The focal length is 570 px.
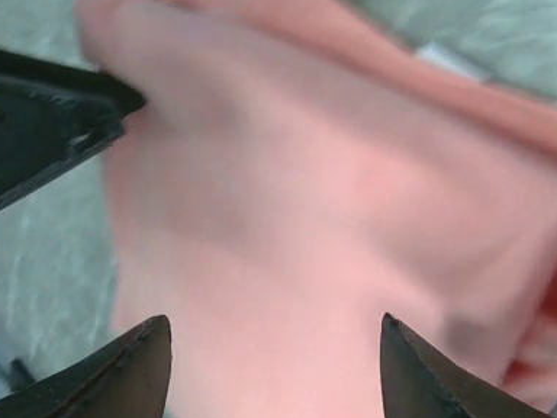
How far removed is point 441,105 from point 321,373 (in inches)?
4.21

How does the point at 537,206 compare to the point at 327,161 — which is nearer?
the point at 537,206

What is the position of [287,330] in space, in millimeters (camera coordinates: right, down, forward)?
(4, 48, 225)

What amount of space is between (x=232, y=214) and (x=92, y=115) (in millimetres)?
72

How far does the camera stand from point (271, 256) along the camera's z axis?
0.736 feet

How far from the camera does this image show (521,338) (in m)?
0.154

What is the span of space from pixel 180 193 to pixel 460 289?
0.474 ft

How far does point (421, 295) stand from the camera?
0.552 ft

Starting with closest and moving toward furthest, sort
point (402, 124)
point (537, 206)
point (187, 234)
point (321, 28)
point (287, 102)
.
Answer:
point (537, 206), point (402, 124), point (287, 102), point (321, 28), point (187, 234)

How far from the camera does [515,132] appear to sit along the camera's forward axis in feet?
0.533

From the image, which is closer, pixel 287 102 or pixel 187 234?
pixel 287 102

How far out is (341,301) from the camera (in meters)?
0.199

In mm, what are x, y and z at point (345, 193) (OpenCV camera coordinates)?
(22, -5, 186)

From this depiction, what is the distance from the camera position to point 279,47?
0.207 m

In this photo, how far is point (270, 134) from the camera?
20.7 cm

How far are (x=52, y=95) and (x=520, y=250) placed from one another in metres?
0.146

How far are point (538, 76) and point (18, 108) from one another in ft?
0.516

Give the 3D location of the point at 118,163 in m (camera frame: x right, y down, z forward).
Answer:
(-0.081, -0.023, 0.294)

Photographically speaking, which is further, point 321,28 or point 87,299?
point 87,299

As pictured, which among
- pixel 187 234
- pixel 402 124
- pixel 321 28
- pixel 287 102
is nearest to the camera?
pixel 402 124

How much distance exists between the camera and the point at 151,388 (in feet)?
0.413

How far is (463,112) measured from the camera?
17.6 centimetres

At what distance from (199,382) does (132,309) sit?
6.3 cm
